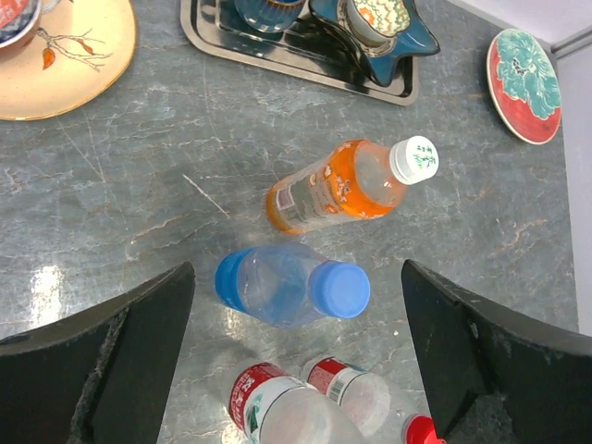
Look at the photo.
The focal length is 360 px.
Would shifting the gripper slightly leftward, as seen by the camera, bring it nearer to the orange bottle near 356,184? no
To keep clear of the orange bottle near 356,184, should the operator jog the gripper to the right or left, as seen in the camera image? left
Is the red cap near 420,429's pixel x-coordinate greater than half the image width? yes
